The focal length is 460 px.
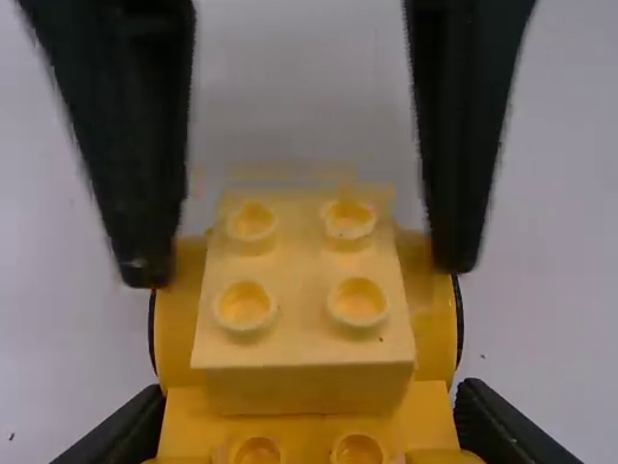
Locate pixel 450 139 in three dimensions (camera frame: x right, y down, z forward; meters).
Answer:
(0.022, -0.014, 0.070)

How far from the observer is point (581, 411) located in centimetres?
10.3

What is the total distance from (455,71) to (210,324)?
54mm

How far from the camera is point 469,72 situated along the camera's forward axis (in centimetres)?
6.7

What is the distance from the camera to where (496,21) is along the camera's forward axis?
6.5cm

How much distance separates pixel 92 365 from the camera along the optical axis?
4.41 inches

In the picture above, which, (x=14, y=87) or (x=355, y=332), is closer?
(x=355, y=332)

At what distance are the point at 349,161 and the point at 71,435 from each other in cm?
11.2

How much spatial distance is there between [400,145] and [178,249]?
0.099 meters

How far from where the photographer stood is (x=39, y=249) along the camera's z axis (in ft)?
0.445

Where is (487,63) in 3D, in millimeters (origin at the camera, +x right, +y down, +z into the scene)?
(26, -24, 67)

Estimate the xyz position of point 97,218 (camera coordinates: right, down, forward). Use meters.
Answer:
(-0.066, -0.004, 0.143)

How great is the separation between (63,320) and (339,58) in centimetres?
14.9

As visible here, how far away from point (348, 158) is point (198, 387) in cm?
9.9

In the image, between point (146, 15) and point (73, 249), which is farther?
point (73, 249)

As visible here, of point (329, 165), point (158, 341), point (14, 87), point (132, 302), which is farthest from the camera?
point (14, 87)

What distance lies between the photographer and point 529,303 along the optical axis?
4.80 inches

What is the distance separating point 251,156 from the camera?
6.33 inches

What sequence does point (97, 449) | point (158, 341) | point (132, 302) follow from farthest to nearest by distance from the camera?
point (132, 302) → point (158, 341) → point (97, 449)

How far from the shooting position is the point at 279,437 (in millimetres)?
77

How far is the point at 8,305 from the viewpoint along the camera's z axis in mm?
123

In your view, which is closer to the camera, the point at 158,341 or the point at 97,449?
the point at 97,449

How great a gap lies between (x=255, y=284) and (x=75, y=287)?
77 mm
